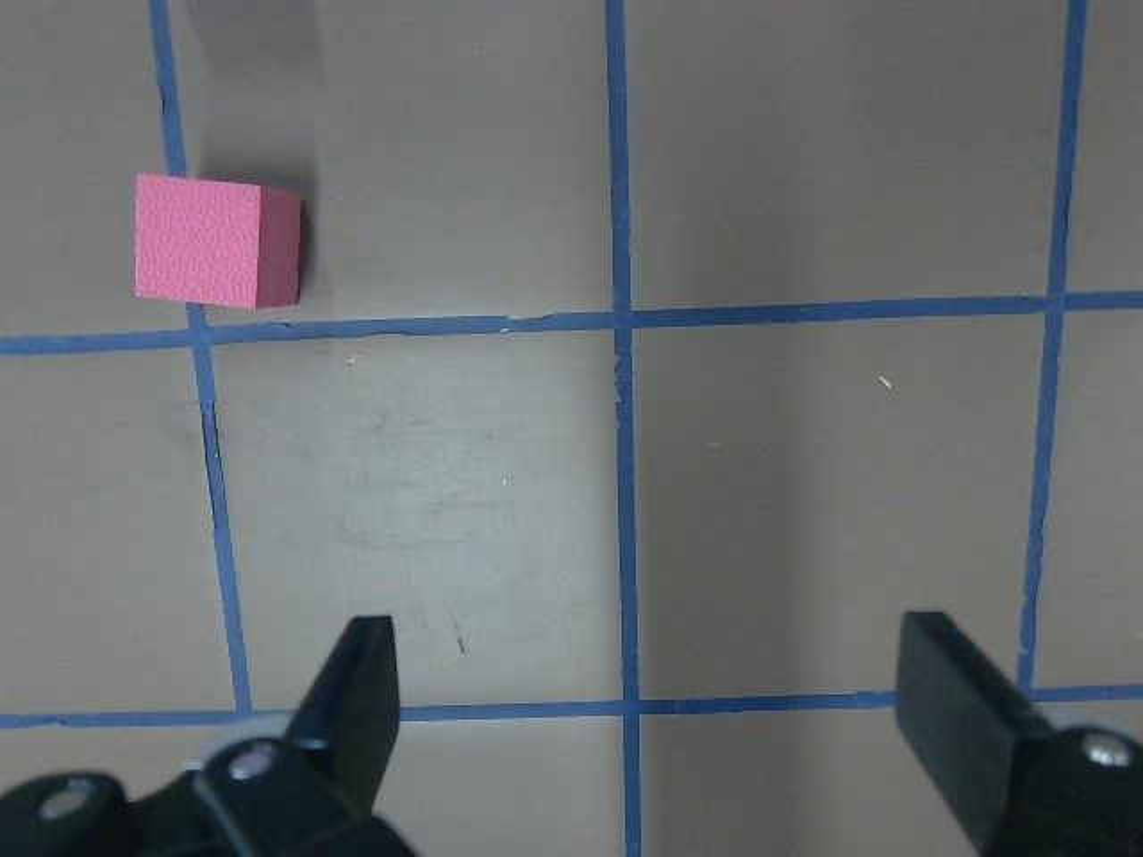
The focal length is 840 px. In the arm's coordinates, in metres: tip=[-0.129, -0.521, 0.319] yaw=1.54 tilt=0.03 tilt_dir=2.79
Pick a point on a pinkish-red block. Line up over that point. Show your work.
Pinkish-red block: pixel (215, 243)
Where the gripper would land: (614, 393)
Error right in the image ≈ -0.193 m
Error up in the image ≈ 0.085 m
Image right, in the arm's axes = (cos(yaw), sin(yaw)) = (cos(1.54), sin(1.54)) = (0.031, 1.000)
Image up, in the arm's axes = (-sin(yaw), cos(yaw)) = (-1.000, 0.031)
Move = error right * image right + error up * image up = -0.193 * (0.031, 1.000) + 0.085 * (-1.000, 0.031) = (-0.091, -0.190) m
Target = tip + move = (-0.129, -0.521) + (-0.091, -0.190) = (-0.220, -0.711) m
Distance to move = sqrt((-0.091)^2 + (-0.190)^2) = 0.211 m
Lined up before moving (within 0.02 m)? 0.211 >= 0.02, so no
